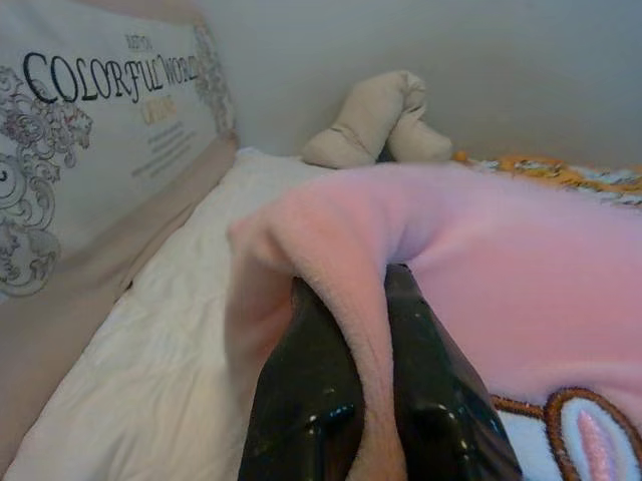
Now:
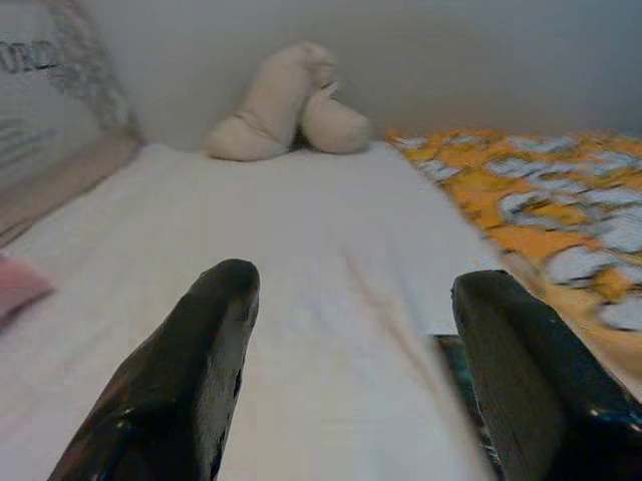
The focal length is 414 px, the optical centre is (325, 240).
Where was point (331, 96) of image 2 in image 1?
[419, 118]
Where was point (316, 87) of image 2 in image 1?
[406, 109]
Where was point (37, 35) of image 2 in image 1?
[189, 51]
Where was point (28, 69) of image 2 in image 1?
[186, 80]
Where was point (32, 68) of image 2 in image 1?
[187, 79]
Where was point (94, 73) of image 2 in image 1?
[215, 83]
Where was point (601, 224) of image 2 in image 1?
out of view
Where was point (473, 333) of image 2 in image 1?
on the gripper
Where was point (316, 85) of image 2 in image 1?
[407, 108]
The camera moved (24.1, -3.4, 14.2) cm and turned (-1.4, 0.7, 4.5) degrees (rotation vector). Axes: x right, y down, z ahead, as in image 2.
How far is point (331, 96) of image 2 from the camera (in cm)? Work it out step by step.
Match in image 1: (419, 118)
Lens distortion: small
With the camera's turn undone = (419, 118) rotated by (1.4, -0.7, -4.5) degrees = (404, 100)
Shift in x = 404 − 331 = 73 px
Pixels from centre = 404 − 325 = 79 px
Depth = (focal length × move right − pixels from centre × move ahead) ÷ shift = (414 × 24.1 − 79 × 14.2) ÷ 73 = (9977.4 − 1121.8) ÷ 73 = 8855.6 ÷ 73 = 121.3 cm
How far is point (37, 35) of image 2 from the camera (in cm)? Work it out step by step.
Match in image 1: (189, 51)
Lens distortion: small
With the camera's turn undone = (189, 51) rotated by (1.4, -0.7, -4.5) degrees = (167, 49)
Shift in x = 167 − 37 = 130 px
Pixels from centre = 167 − 325 = -158 px
Depth = (focal length × move right − pixels from centre × move ahead) ÷ shift = (414 × 24.1 − (-158) × 14.2) ÷ 130 = (9977.4 − (-2243.6)) ÷ 130 = 12221 ÷ 130 = 94.0 cm
